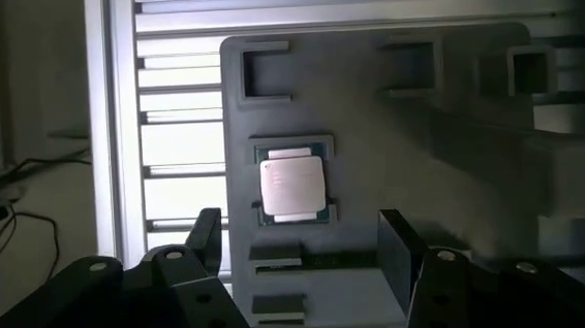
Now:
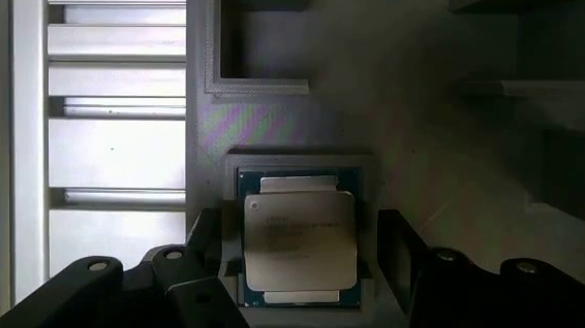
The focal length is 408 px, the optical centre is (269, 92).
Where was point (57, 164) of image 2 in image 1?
[147, 152]
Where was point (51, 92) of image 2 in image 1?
[141, 109]
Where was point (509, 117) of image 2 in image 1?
[411, 108]
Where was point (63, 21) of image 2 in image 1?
[145, 66]
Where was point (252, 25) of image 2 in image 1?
[259, 63]
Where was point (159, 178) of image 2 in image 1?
[209, 157]
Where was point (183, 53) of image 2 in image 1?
[219, 81]
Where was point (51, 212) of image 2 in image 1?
[145, 181]
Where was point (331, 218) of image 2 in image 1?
[309, 171]
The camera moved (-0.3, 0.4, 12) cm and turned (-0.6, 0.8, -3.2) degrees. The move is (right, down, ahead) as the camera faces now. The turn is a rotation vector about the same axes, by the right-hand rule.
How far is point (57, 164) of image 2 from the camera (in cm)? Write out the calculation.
In image 1: (147, 152)
Lens distortion: small
With the camera's turn undone = (147, 152) rotated by (0.6, -0.8, 3.2) degrees = (138, 141)
Shift in x = 138 - 57 = 81 px
Pixels from centre = 138 - 269 = -131 px
Depth = (focal length * move right - pixels from centre * move ahead) / shift = (408 * (-0.3) - (-131) * 12) / 81 = (-122.4 - (-1572)) / 81 = 1449.6 / 81 = 17.9 cm
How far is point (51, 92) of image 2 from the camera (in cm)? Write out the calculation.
In image 1: (141, 109)
Lens distortion: small
With the camera's turn undone = (141, 109) rotated by (0.6, -0.8, 3.2) degrees = (134, 97)
Shift in x = 134 - 51 = 83 px
Pixels from centre = 134 - 269 = -135 px
Depth = (focal length * move right - pixels from centre * move ahead) / shift = (408 * (-0.3) - (-135) * 12) / 83 = (-122.4 - (-1620)) / 83 = 1497.6 / 83 = 18.0 cm
